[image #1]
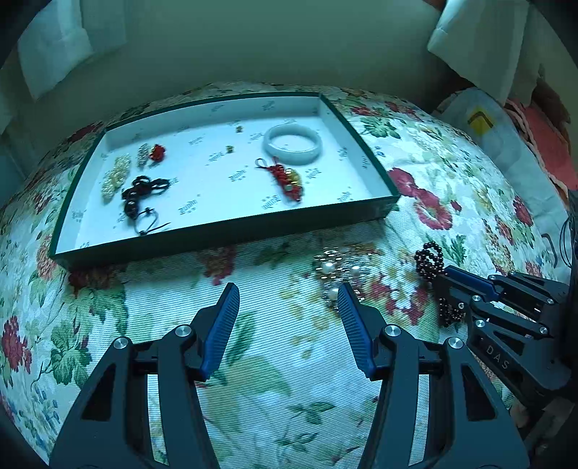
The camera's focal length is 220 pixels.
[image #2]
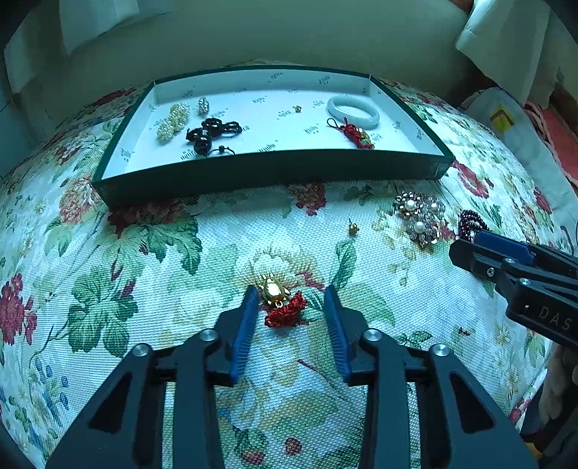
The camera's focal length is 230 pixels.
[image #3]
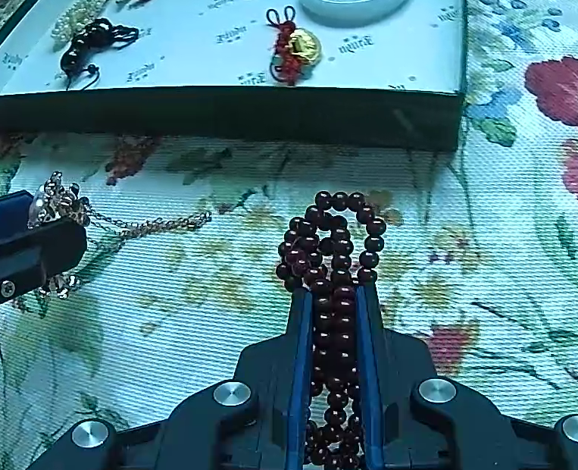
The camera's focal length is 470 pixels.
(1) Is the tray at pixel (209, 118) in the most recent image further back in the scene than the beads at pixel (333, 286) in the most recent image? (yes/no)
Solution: yes
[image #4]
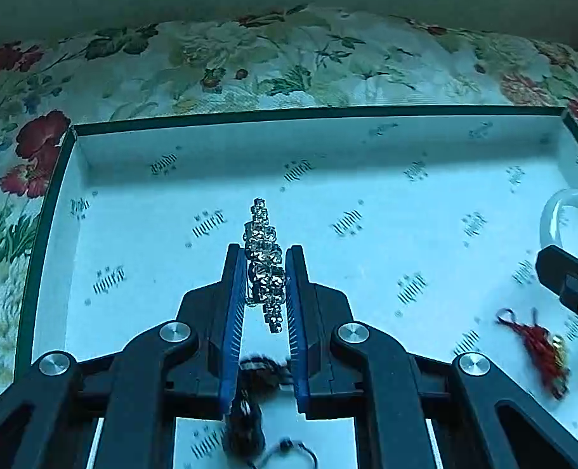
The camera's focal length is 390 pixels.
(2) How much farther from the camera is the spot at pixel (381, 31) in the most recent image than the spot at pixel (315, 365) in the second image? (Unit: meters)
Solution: 0.198
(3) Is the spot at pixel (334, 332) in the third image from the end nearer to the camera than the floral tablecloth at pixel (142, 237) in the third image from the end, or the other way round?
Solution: spot at pixel (334, 332) in the third image from the end
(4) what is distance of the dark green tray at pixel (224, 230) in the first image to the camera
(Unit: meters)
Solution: 0.154
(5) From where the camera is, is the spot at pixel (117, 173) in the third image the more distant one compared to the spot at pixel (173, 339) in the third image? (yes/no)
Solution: yes
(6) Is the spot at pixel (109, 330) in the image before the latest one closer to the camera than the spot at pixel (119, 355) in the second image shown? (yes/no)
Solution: no
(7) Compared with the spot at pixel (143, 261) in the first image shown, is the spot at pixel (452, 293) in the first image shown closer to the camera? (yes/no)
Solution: yes
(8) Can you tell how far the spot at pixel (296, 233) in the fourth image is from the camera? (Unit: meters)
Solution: 0.203
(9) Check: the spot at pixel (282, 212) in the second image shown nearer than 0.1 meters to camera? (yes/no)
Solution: no
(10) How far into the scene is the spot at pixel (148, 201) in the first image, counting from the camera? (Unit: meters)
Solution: 0.190
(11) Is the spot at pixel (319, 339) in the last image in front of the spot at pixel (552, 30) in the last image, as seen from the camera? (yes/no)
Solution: yes
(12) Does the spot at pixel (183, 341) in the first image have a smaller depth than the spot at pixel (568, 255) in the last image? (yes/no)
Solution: yes
